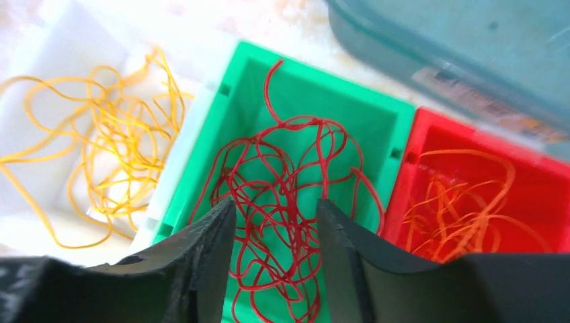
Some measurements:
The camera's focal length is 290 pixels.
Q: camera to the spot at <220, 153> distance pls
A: about 0.188 meters
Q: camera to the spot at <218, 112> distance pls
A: about 0.175 meters
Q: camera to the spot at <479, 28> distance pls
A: about 0.284 meters
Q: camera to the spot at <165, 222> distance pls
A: about 0.164 meters
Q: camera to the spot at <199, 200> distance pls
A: about 0.175 meters
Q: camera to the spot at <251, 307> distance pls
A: about 0.194 meters
